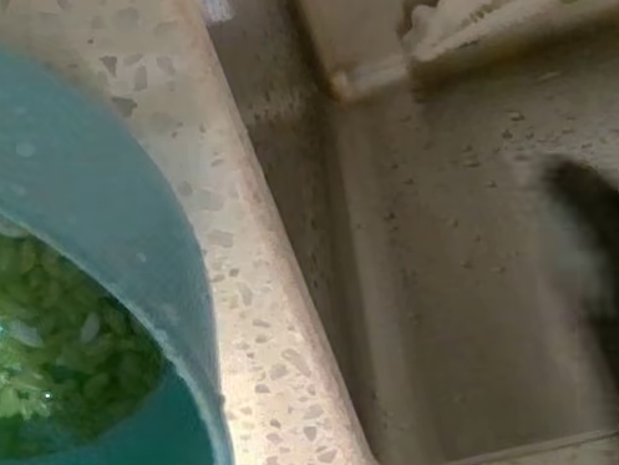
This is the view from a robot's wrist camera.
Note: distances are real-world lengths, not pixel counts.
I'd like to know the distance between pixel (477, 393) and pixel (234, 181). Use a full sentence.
As the crow flies, pixel (477, 393) to pixel (234, 181) is 11.8 cm.

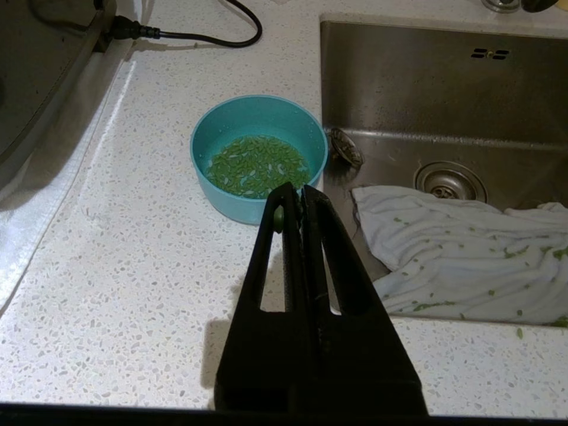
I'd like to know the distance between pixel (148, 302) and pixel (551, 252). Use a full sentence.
As the crow flies, pixel (148, 302) to pixel (551, 252) is 55.8 cm.

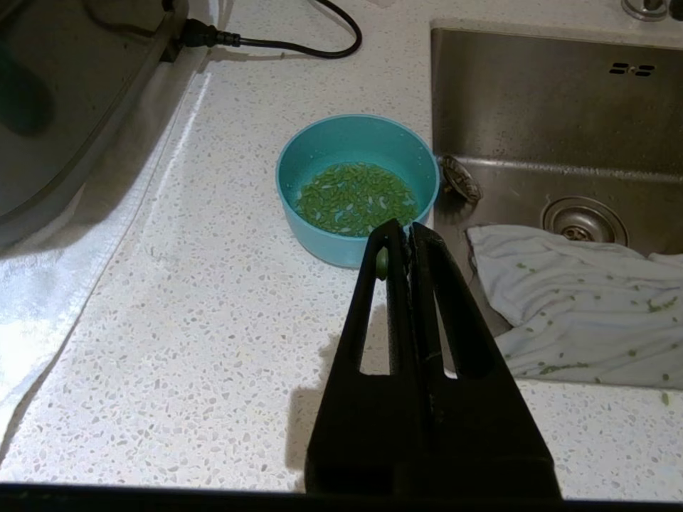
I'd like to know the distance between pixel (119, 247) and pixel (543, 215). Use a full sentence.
As the crow flies, pixel (119, 247) to pixel (543, 215) is 49.5 cm.

